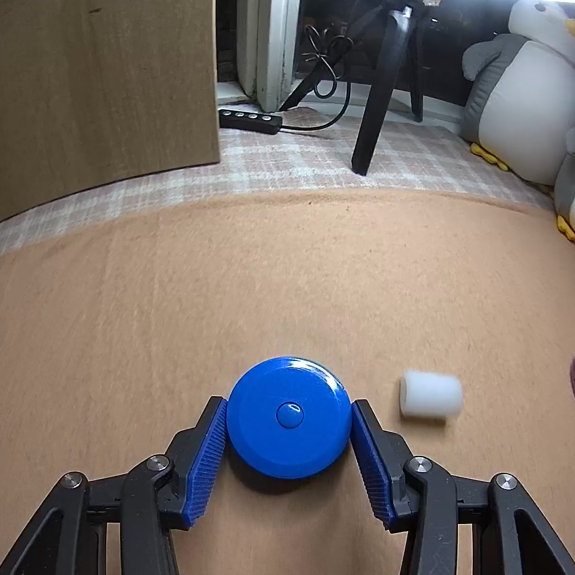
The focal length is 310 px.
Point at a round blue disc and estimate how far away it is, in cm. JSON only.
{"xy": [288, 410], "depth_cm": 11.1}
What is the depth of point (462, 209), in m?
0.212
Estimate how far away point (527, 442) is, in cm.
12.8
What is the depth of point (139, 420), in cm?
12.4
